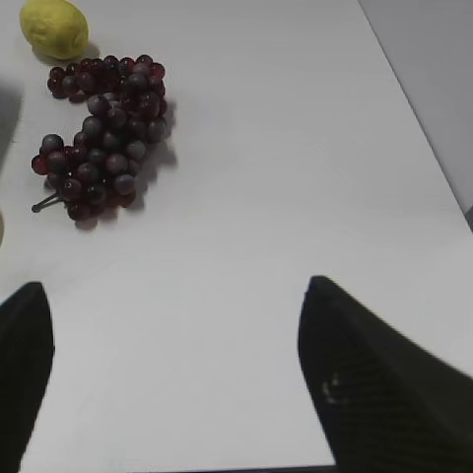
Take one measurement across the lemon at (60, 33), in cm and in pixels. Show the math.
Physical span: about 6.5 cm
Endpoints: (23, 33), (89, 33)
Span in pixels = 89 - 23 = 66 px
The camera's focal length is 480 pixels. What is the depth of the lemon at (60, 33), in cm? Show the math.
Distance = focal length * physical span / span in pixels = 480 * 6.5 / 66 = 47.3 cm
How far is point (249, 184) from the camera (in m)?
0.42
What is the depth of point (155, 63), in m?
0.44
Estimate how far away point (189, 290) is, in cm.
36.1
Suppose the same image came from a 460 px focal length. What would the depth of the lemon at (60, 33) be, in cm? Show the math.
Distance = focal length * physical span / span in pixels = 460 * 6.5 / 66 = 45.3 cm
